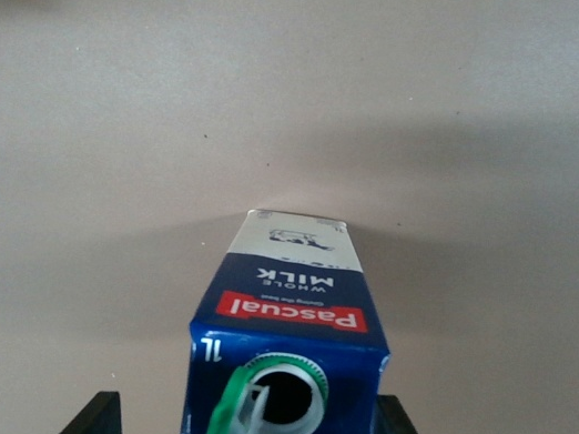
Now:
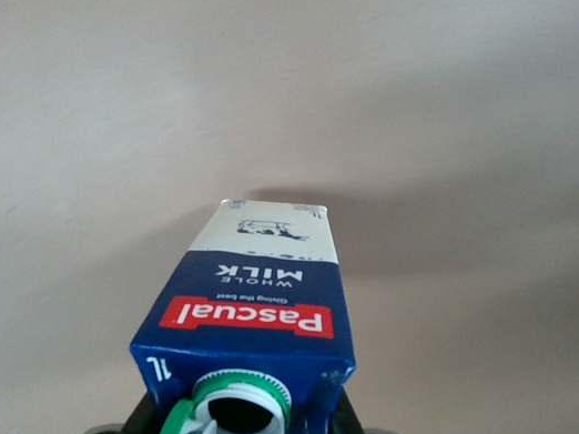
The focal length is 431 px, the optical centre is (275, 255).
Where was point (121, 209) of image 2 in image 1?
[333, 168]
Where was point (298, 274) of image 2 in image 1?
moved
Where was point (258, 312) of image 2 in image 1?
moved
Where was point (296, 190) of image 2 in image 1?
[527, 199]
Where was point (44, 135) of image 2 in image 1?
[281, 64]
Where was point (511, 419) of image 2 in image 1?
out of view
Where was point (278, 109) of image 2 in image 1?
[545, 108]
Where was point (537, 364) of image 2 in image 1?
out of view
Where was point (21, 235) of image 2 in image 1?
[210, 167]
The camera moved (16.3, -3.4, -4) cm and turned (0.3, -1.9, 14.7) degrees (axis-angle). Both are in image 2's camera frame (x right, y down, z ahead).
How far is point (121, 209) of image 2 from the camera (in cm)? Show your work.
In image 1: (333, 168)
Lens distortion: small
Corrected for the turn = (333, 168) rotated by (-0.3, 1.9, -14.7) degrees = (324, 156)
Parallax in x = 324 - 121 = 203 px
Pixels from centre = 324 - 275 = 49 px
Depth = (focal length · move right - pixels from centre · move ahead) / parallax = (431 · 16.3 - 49 · (-4)) / 203 = (7025.3 - (-196)) / 203 = 7221.3 / 203 = 35.6 cm
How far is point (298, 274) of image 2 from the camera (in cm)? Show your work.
In image 1: it moved, so can't triangulate
Depth by eye ≈ 19.3 cm
